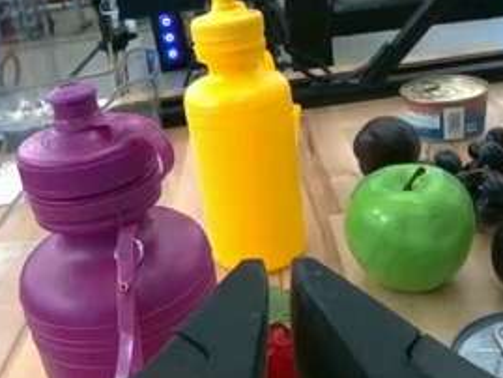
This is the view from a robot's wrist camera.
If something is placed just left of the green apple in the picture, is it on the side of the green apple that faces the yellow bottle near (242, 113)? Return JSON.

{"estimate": "yes"}

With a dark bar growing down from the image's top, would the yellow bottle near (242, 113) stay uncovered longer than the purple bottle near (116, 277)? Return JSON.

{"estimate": "no"}

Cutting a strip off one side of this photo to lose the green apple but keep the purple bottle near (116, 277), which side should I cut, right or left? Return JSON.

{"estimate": "right"}

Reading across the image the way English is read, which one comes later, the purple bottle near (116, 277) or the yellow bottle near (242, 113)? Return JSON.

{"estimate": "the yellow bottle"}

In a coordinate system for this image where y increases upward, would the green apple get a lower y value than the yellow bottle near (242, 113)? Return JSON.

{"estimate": "yes"}

